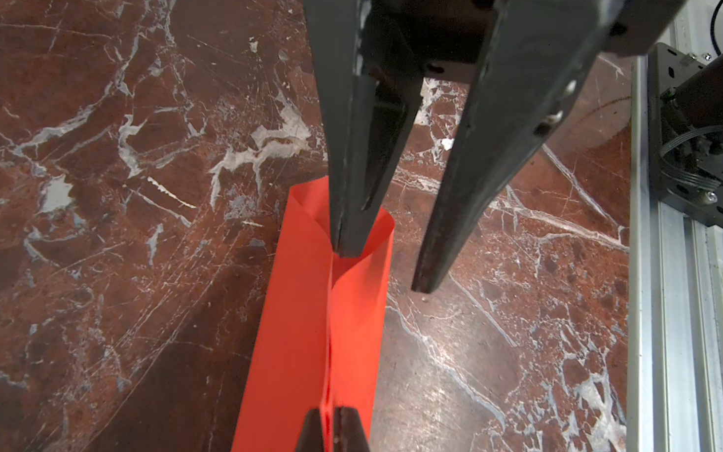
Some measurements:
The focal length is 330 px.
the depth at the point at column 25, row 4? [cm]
~20 cm.

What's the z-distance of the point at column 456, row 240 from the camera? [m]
~0.10 m.

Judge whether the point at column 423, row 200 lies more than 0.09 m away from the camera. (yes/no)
Yes.

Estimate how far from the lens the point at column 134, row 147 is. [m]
~0.19 m.

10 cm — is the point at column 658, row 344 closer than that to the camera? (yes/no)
No.

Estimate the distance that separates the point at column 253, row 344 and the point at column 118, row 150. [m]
~0.13 m.

